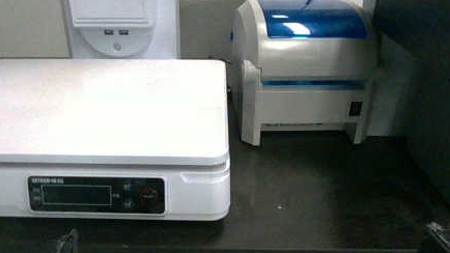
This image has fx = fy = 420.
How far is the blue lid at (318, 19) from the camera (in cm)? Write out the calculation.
Physical size ≈ 11.9 cm
Edges: (265, 19), (360, 19)
Size in pixels = 360 − 265 = 95 px
Distance = focal length × physical size / size in pixels = 420 × 11.9 / 95 = 52.6 cm
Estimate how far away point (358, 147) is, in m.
0.571
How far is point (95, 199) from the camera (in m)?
0.396
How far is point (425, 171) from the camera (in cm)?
51.4
